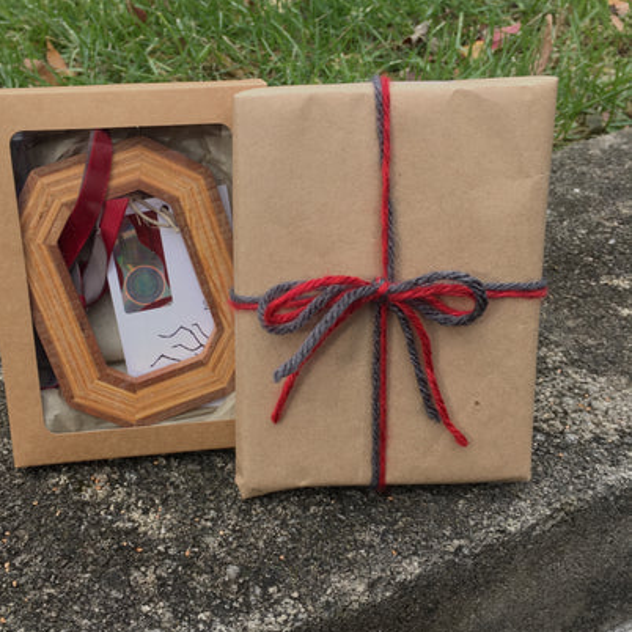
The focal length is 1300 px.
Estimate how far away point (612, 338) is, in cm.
66.7
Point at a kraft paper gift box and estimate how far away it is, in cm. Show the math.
Location: (436, 231)
Endpoints: (367, 483), (414, 84)
Span in the image = sqrt((414 - 367)^2 + (483 - 84)^2) = 402 px
Actual span: about 16.2 cm
Depth = focal length * actual span / span in the image = 1300 * 16.2 / 402 = 52.4 cm
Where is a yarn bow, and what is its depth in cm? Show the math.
Location: (389, 294)
Endpoints: (235, 307), (540, 297)
Span in the image = sqrt((540 - 235)^2 + (307 - 297)^2) = 305 px
Actual span: about 12.3 cm
Depth = focal length * actual span / span in the image = 1300 * 12.3 / 305 = 52.4 cm
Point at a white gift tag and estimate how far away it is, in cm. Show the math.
Location: (170, 318)
Endpoints: (156, 370), (169, 208)
Span in the image = sqrt((169 - 156)^2 + (370 - 208)^2) = 163 px
Actual span: about 7.1 cm
Depth = focal length * actual span / span in the image = 1300 * 7.1 / 163 = 56.6 cm
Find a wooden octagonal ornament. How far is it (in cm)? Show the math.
Location: (71, 312)
Endpoints: (115, 148), (143, 422)
Span in the image = sqrt((143 - 115)^2 + (422 - 148)^2) = 275 px
Actual span: about 11.8 cm
Depth = focal length * actual span / span in the image = 1300 * 11.8 / 275 = 55.8 cm
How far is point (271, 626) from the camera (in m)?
0.508
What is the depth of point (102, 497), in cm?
56.4
